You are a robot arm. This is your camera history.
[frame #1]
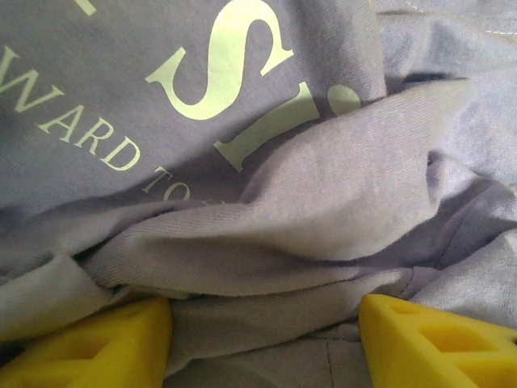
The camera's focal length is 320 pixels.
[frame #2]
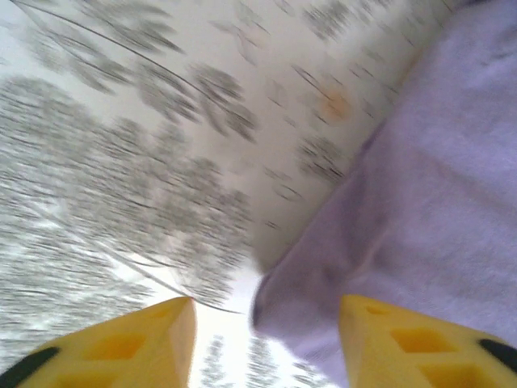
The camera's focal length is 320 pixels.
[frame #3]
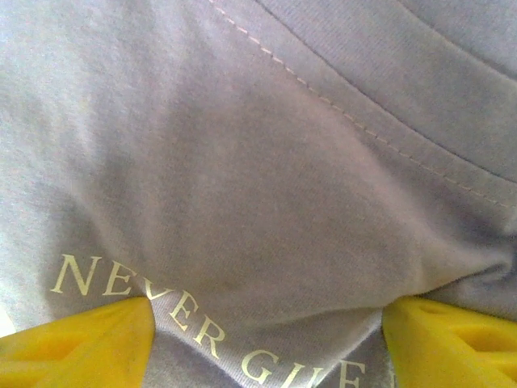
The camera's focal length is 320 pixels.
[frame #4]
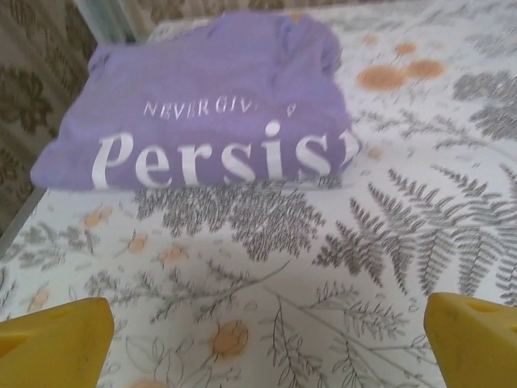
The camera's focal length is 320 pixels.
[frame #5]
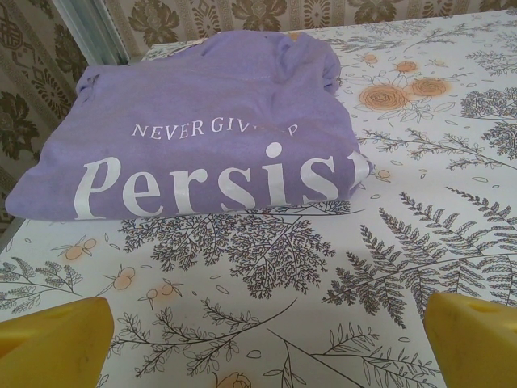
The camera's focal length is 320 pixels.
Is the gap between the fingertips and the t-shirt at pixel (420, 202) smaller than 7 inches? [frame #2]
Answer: Yes.
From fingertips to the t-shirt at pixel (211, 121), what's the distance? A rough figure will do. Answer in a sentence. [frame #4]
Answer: The t-shirt at pixel (211, 121) sits 6 inches from the gripper's fingertips.
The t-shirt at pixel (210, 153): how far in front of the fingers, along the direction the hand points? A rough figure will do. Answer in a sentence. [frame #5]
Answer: Along where the gripper points, the separation between its tips and the t-shirt at pixel (210, 153) is 5 inches.
